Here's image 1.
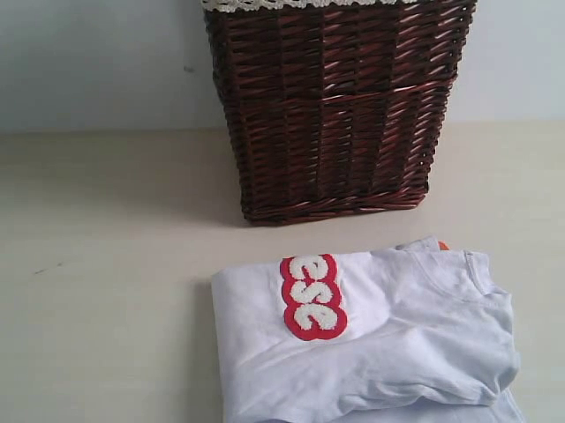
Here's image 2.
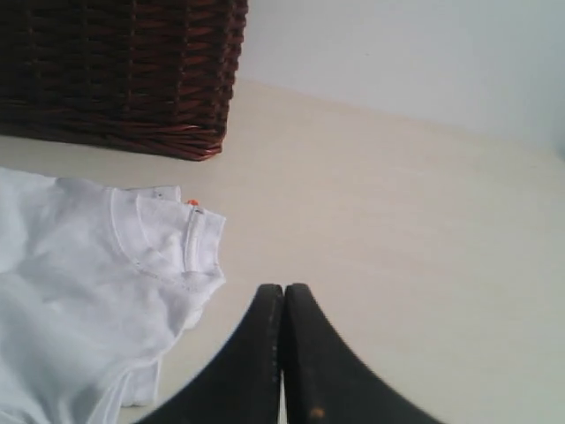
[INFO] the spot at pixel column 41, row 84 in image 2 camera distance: 400 millimetres
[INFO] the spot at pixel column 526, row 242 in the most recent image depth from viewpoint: 473 millimetres
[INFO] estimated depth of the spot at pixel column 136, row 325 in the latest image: 293 millimetres
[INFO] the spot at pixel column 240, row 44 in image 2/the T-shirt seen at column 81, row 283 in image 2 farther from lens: The spot at pixel column 240, row 44 in image 2
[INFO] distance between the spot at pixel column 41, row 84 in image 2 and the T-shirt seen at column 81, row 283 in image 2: 204 millimetres
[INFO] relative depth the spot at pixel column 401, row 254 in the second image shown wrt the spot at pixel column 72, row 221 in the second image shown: 76 millimetres
